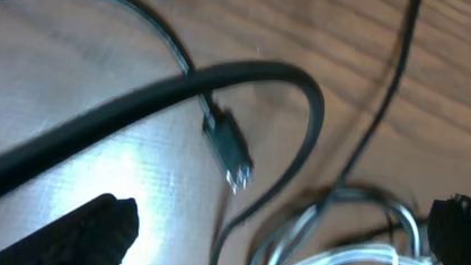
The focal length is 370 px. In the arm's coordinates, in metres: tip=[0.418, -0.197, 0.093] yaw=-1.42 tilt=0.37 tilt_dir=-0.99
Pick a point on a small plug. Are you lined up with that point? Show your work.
Small plug: pixel (221, 129)
Spot straight below the gripper: (218, 98)
Error right in the picture ≈ 0.001 m
Error up in the picture ≈ -0.016 m
Picture right, in the arm's axes = (cos(yaw), sin(yaw)) = (cos(-1.42), sin(-1.42)) = (0.150, -0.989)
Picture up, in the arm's axes = (-sin(yaw), cos(yaw)) = (0.989, 0.150)
Move = error right * picture right + error up * picture up = 0.001 * (0.150, -0.989) + (-0.016) * (0.989, 0.150) = (-0.016, -0.003) m
Goal = tip + move = (0.418, -0.197) + (-0.016, -0.003) = (0.402, -0.200) m
Length of the move = sqrt((-0.016)^2 + (-0.003)^2) = 0.016 m
Lined up (within 0.02 m)? 0.016 < 0.02, so yes
